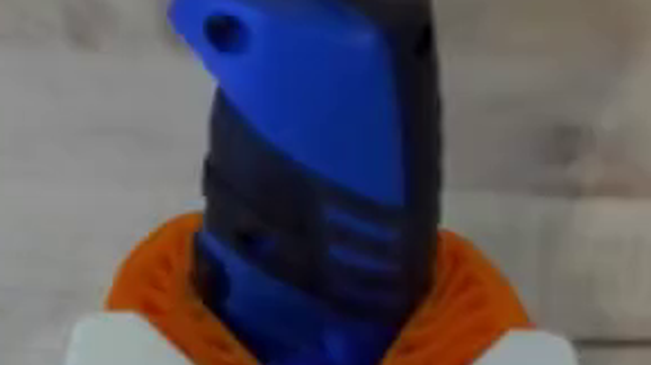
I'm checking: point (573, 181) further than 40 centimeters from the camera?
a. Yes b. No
b.
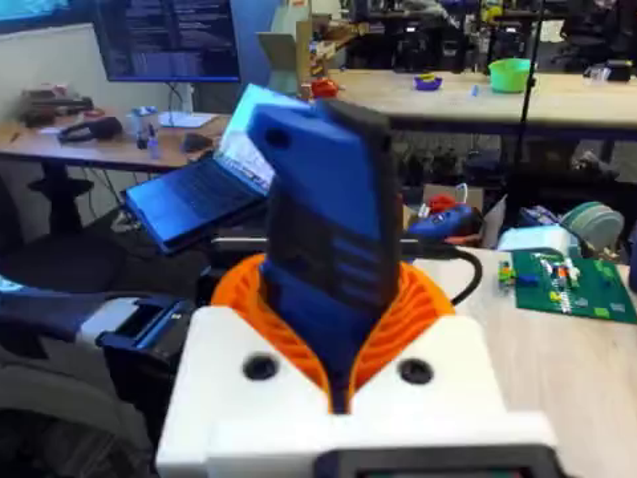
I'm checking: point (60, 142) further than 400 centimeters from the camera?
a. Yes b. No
b.
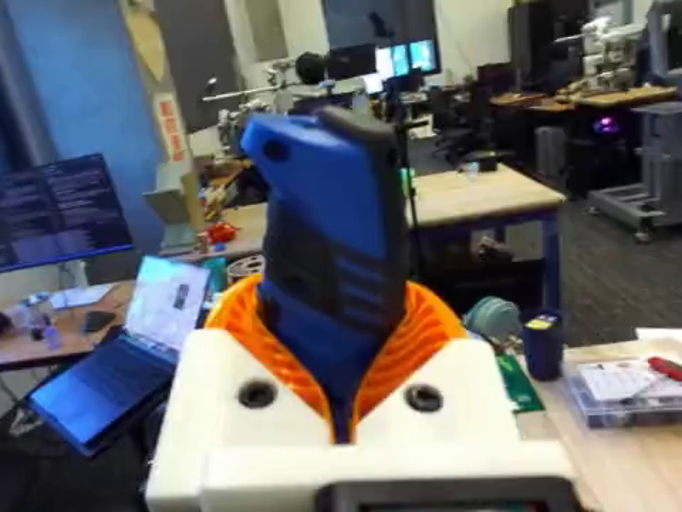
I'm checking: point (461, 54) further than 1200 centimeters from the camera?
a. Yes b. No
b.
